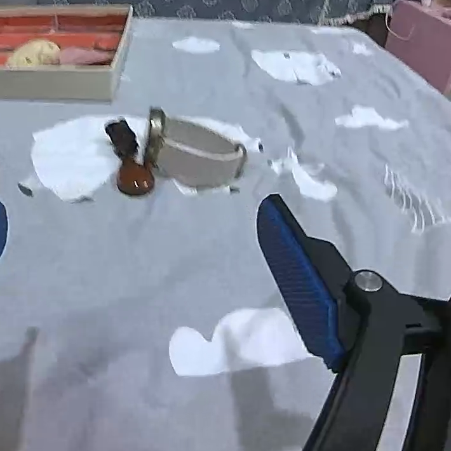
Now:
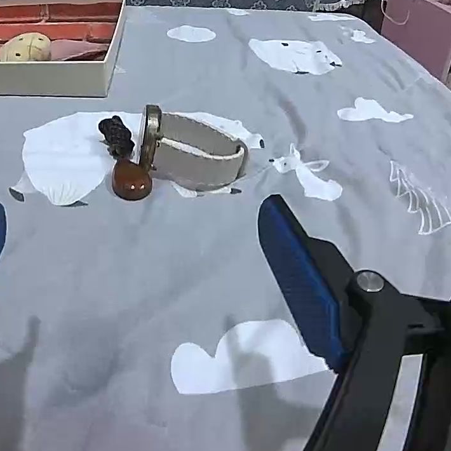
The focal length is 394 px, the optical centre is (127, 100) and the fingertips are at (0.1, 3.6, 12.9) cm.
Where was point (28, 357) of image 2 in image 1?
[30, 355]
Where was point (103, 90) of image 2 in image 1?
[110, 96]
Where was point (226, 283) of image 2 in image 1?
[223, 273]
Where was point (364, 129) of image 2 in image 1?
[361, 135]
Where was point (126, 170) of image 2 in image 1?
[130, 169]
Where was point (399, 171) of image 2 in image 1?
[393, 174]
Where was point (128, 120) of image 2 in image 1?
[133, 123]
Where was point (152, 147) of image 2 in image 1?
[155, 147]
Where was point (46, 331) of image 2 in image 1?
[49, 323]
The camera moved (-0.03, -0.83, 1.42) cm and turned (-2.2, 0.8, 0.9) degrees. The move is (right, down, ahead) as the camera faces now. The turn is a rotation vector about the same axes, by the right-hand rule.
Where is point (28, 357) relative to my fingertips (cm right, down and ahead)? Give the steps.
In image 1: (30, 355)
Lens distortion: too large to triangulate
Depth by eye ≈ 14.0 cm
Right of the camera ≈ -4.3 cm
Down from the camera ≈ 11.2 cm
From the fingertips = (right, down, depth) - fingertips = (-4.3, 11.2, 14.0) - (0.1, 3.6, 12.9) = (-4.4, 7.6, 1.1) cm
If I closed now, would that point be between the fingertips? no
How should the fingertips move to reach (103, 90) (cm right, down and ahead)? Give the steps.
In image 1: (110, 96)
Lens distortion: small
With the camera's turn undone = (110, 96) rotated by (2.2, -0.8, -0.9) degrees = (104, 81)
Parallax in y = 81 - 90 = -9 px, too small to triangulate
Depth by eye ≈ 35.1 cm
Right of the camera = (x - centre x) * depth / focal length = (103 - 127) * 35.1 / 394 = -2.1 cm
Down from the camera = (y - centre y) * depth / focal length = (90 - 100) * 35.1 / 394 = -0.9 cm
From the fingertips = (right, down, depth) - fingertips = (-2.1, -0.9, 35.1) - (0.1, 3.6, 12.9) = (-2.2, -4.5, 22.2) cm
If I closed now, would that point be between the fingertips? no
